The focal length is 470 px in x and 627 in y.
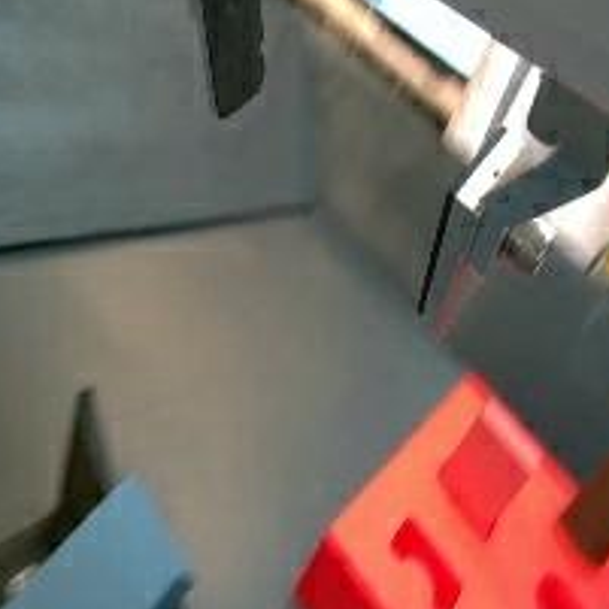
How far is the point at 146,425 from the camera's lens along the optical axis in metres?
0.311

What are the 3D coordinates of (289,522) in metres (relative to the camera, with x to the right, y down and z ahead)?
(-0.010, 0.108, 0.316)

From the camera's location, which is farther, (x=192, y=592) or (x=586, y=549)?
(x=586, y=549)

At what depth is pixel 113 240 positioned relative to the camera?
0.408 metres

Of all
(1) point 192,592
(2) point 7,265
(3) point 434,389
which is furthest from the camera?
(3) point 434,389

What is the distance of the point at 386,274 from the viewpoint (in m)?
0.588

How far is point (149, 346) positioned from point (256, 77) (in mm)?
236

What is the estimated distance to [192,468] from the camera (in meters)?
0.308

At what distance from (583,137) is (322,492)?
29.2 centimetres

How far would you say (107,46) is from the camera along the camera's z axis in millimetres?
411

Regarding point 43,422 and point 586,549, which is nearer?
point 43,422

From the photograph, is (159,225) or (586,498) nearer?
(586,498)

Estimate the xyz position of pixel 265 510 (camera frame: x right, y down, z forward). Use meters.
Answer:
(-0.026, 0.101, 0.313)

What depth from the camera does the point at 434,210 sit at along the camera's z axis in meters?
0.554

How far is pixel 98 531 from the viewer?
181mm

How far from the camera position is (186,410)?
333 mm

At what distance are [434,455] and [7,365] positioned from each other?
0.286 meters

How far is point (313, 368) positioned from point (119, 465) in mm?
186

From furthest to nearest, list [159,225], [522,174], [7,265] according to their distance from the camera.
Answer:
[159,225] > [7,265] > [522,174]

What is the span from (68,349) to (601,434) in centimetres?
48.7

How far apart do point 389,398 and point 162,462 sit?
0.741ft

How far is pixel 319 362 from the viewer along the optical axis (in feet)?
1.428

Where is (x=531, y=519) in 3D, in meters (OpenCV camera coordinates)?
(0.166, 0.118, 0.347)
